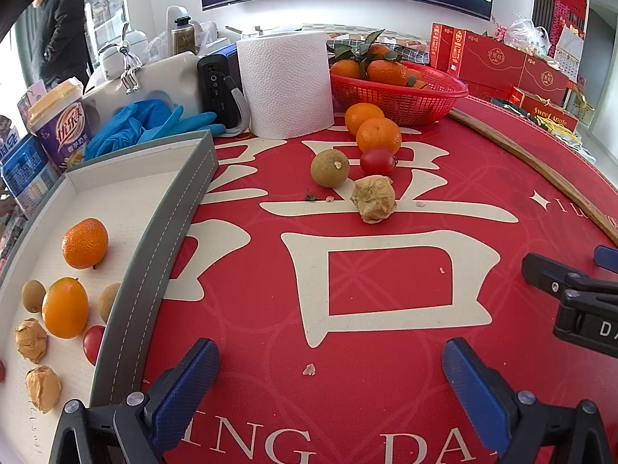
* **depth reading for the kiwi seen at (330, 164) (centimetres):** 16
